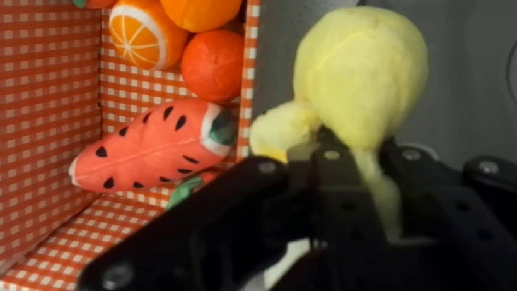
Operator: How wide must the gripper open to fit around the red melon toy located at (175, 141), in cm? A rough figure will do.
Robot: Maybe 5 centimetres.
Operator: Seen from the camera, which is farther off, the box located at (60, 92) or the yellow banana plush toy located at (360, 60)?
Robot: The box.
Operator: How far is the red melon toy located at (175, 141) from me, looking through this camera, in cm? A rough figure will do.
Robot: Estimated at 30 centimetres.
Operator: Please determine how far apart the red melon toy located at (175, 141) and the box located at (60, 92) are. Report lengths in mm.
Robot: 103 millimetres
